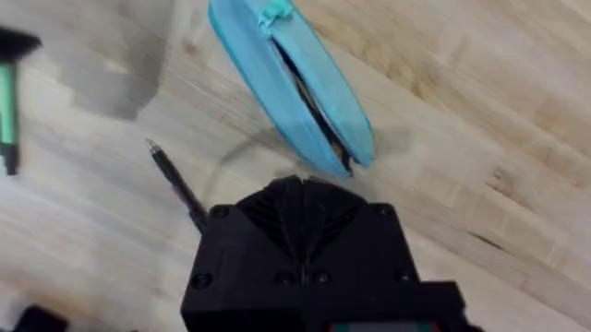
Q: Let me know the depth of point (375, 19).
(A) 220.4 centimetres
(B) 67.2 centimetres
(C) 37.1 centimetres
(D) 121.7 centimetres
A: (C)
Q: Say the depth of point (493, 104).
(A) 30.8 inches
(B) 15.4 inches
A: (B)
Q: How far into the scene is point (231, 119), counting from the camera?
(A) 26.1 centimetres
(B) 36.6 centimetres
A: (B)
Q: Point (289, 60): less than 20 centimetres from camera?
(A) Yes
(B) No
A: (B)
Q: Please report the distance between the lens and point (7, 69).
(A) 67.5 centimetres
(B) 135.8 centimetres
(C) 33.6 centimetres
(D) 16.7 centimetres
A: (C)
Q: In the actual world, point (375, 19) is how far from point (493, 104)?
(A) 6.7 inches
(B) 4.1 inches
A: (A)
